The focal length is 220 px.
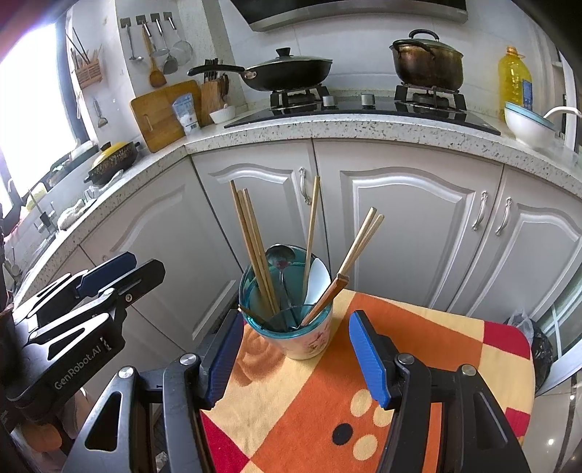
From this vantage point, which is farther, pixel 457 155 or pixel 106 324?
pixel 457 155

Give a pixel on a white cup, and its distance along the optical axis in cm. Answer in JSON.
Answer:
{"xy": [309, 340], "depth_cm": 26.2}

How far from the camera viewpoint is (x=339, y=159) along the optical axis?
0.469 metres

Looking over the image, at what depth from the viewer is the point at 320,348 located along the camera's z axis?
314 millimetres

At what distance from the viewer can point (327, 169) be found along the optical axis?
50.2 centimetres

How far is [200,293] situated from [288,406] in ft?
2.238

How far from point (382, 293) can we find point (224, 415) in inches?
24.75

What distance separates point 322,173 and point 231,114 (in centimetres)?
56.9

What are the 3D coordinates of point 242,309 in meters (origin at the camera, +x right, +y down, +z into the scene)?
(-0.063, 0.063, 0.271)

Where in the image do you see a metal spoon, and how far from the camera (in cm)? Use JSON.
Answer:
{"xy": [278, 260], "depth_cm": 30.6}

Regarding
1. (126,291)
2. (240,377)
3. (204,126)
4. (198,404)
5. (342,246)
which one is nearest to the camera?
(198,404)

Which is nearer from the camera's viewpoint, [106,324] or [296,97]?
[106,324]

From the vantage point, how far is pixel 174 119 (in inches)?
29.51

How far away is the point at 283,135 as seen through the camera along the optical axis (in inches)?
17.99

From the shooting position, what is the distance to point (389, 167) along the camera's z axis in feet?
1.398

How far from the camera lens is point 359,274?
716mm

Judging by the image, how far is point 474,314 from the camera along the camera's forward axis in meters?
0.579

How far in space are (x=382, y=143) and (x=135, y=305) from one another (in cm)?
81.1

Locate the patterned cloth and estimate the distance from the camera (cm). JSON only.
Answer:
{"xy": [449, 345], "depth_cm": 27.9}

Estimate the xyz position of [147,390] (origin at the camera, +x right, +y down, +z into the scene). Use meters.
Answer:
(-0.055, 0.050, 0.060)
